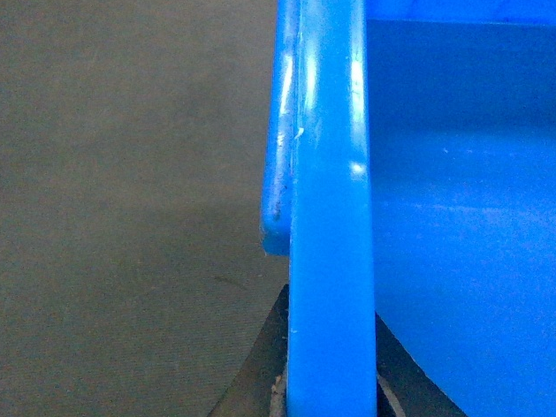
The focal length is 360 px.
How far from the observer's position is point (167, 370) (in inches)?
11.69

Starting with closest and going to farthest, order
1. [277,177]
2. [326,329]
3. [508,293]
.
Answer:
[326,329], [277,177], [508,293]

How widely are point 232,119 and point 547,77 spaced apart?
1.052 feet

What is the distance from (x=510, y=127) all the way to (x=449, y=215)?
0.09m

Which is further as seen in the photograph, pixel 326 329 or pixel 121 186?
pixel 121 186

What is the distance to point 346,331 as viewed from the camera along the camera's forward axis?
0.06 meters

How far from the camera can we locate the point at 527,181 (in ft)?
0.80

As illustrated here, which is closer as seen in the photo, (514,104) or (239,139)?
(514,104)

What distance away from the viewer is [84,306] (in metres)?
0.32

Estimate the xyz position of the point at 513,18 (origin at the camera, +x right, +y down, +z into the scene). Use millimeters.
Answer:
(160, -129, 242)

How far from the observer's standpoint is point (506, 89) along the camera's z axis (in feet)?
0.86

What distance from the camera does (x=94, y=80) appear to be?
0.49 metres

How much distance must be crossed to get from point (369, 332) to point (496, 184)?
225 millimetres

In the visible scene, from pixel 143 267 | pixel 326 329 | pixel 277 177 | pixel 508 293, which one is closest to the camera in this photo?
pixel 326 329

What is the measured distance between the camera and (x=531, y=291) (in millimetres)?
222

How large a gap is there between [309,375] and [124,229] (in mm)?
348

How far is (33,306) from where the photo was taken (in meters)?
0.33

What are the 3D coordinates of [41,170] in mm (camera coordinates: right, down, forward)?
(-266, -43, 410)

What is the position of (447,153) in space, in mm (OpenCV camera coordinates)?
(121, -39, 252)

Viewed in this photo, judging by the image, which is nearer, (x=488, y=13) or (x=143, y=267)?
(x=488, y=13)

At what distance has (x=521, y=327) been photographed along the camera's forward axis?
21.3cm

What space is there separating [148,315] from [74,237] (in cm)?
11.9
